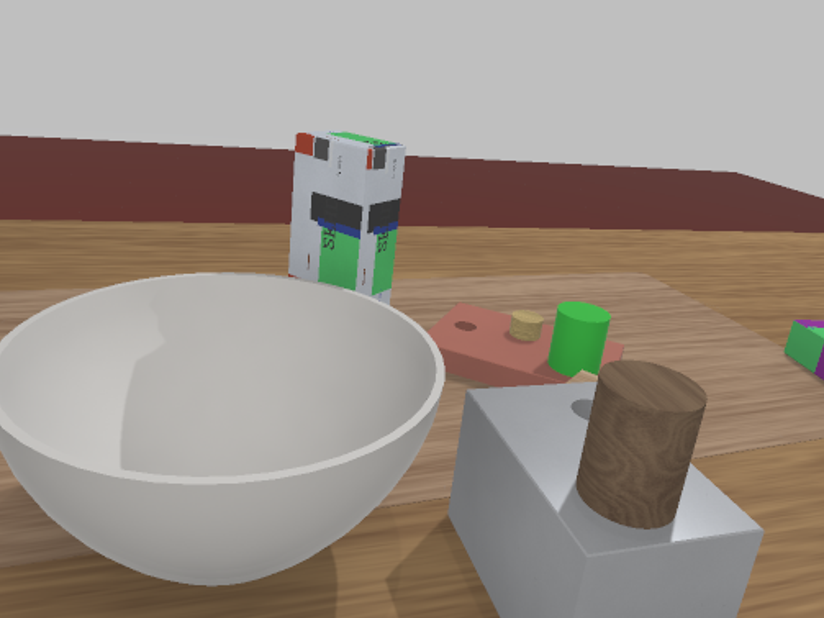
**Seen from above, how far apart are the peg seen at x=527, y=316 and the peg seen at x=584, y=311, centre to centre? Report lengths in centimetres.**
4.2 centimeters.

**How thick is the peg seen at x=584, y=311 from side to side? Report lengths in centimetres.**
2.8 centimeters.

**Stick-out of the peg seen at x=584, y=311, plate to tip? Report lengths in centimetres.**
3.2 centimeters.

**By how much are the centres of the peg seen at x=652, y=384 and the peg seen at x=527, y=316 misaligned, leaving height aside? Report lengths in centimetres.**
20.2 centimeters.

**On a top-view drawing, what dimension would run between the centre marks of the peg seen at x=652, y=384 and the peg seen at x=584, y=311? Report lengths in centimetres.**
16.9 centimeters.

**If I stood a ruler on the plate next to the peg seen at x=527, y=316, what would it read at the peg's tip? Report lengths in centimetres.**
1.2 centimeters.

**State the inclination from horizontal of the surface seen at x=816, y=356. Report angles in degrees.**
90 deg.

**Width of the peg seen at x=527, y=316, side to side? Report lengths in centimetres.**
1.9 centimeters.

